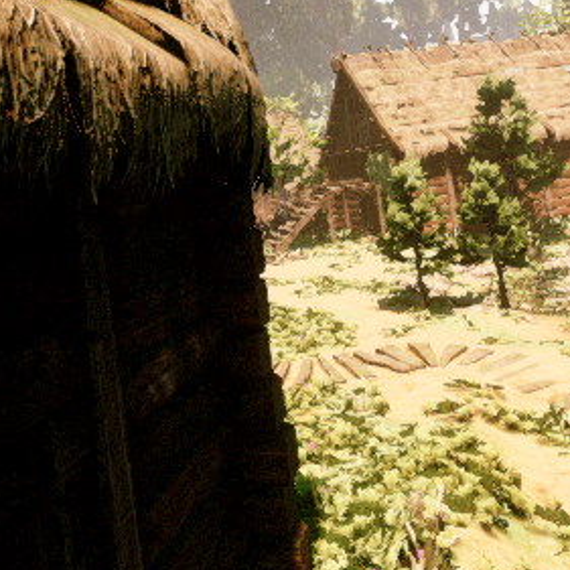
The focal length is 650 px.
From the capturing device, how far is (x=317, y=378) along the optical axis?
36.6 feet

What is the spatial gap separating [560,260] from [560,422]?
48.3 ft

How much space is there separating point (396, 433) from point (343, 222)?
23188mm

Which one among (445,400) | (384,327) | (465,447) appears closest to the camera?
(465,447)

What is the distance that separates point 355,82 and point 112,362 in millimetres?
25707

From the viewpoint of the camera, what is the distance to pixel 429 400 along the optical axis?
34.4 feet

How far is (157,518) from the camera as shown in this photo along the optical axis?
3.74 meters

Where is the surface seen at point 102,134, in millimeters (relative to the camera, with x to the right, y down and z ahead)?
(-594, -489, 1991)

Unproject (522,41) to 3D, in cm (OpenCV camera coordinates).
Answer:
(1064, -1125, 2979)

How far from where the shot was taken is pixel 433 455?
26.2ft

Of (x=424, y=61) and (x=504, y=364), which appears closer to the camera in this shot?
(x=504, y=364)

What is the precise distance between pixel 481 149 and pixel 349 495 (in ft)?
62.9

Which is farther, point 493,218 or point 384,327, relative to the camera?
point 493,218

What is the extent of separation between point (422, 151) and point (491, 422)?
1673 cm

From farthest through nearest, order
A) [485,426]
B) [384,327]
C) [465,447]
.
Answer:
1. [384,327]
2. [485,426]
3. [465,447]

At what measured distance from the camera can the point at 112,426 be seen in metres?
3.14

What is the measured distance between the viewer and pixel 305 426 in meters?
9.72

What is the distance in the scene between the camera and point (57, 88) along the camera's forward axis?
1714 millimetres

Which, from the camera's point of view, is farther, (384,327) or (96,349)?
(384,327)

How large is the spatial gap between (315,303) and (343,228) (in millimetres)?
14622

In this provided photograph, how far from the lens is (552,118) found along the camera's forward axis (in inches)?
1051

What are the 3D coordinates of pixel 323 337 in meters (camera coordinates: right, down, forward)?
(0.74, 1.02, 14.93)

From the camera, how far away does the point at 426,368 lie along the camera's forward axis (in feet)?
40.2
